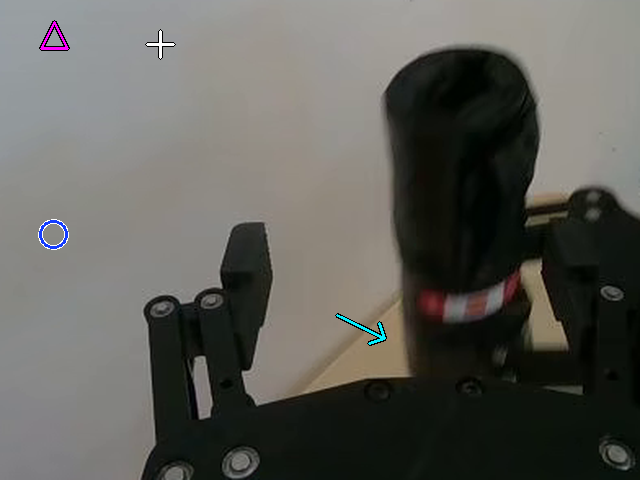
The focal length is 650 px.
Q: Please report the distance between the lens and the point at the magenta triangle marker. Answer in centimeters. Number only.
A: 23.1
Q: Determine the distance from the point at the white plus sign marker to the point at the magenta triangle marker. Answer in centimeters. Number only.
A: 4.2
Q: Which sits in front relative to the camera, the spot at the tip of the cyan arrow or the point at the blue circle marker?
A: point at the blue circle marker
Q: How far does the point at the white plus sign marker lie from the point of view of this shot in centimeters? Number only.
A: 26.0
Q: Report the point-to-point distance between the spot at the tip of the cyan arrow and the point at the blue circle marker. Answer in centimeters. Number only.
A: 25.9
